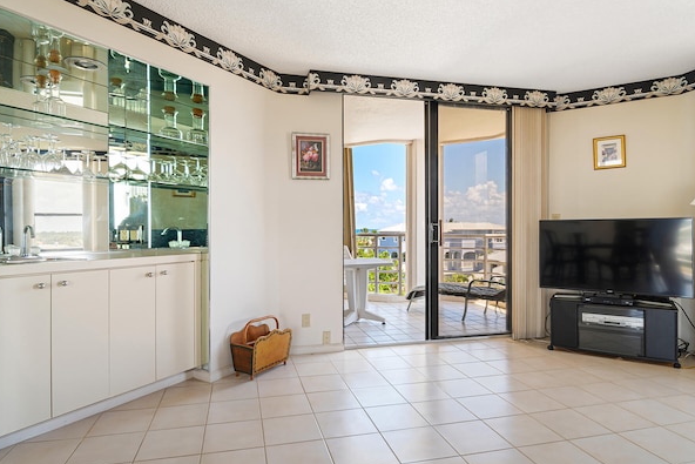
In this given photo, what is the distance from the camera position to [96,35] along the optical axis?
2.27m

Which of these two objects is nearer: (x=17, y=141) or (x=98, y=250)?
(x=17, y=141)

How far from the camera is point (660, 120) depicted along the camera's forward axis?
3.78 meters

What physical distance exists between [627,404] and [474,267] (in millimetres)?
1886

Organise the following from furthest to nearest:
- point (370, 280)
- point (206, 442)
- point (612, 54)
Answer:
point (370, 280) → point (612, 54) → point (206, 442)

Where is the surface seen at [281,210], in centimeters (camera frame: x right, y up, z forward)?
(-60, 19, 356)

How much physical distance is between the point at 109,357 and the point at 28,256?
28.9 inches

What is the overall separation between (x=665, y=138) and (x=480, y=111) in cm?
166

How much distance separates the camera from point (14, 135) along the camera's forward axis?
2257mm

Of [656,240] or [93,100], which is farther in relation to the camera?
[656,240]

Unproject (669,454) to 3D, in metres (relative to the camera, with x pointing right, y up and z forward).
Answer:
(1.60, -1.10, 2.02)

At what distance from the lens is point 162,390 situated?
2752mm

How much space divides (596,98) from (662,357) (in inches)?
97.0

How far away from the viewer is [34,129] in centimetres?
236

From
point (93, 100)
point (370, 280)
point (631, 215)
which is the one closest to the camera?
point (93, 100)

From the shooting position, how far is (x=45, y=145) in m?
2.41

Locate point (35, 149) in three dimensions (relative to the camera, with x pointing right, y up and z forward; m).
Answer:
(-1.86, 0.49, 2.34)

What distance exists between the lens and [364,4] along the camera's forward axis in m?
2.43

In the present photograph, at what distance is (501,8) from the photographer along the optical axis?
2503 mm

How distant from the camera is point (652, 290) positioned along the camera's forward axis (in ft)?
11.3

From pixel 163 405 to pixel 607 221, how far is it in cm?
385

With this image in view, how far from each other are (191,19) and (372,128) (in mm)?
3139

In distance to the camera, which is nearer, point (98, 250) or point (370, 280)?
point (98, 250)
